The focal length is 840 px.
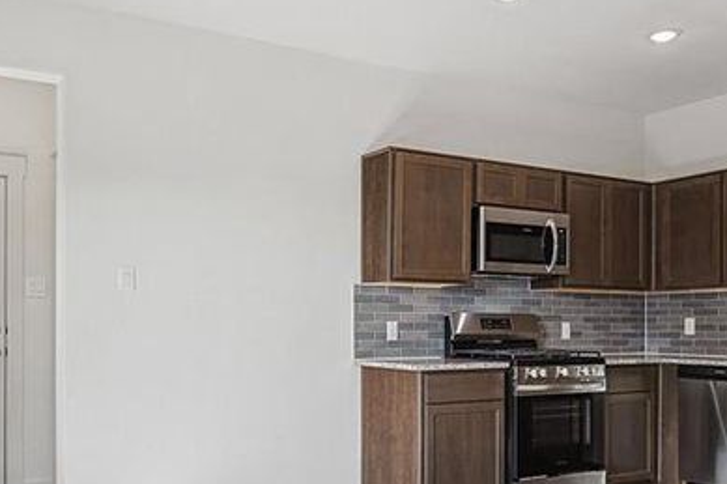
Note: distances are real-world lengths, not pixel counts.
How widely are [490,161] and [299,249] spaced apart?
1.38 metres

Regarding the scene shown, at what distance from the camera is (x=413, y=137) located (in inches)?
218

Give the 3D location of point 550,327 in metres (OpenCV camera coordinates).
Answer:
(1.32, 0.63, 5.99)

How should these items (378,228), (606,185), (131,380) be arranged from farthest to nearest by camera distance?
1. (606,185)
2. (378,228)
3. (131,380)

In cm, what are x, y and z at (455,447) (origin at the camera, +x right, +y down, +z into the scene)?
(52, 117, 469)

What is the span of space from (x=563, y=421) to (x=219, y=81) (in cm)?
287

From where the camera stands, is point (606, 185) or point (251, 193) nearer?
point (251, 193)

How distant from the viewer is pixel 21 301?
5215 millimetres

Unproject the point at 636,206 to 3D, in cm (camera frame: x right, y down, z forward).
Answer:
(193, -23, 611)

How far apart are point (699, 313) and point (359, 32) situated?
3289 mm

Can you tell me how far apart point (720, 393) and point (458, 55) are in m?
2.64

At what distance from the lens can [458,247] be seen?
520 cm

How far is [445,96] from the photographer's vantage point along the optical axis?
567cm

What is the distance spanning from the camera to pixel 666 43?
5.07 m

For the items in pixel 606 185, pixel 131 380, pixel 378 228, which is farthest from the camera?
pixel 606 185

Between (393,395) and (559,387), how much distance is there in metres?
1.05

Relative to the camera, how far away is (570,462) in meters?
5.13

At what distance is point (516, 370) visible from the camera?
16.3 feet

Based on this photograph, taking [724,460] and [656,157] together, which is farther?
[656,157]

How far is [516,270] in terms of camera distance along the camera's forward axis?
540cm

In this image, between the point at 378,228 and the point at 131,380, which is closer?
the point at 131,380

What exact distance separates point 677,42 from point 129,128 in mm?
3131

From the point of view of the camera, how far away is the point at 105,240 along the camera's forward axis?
4319 mm
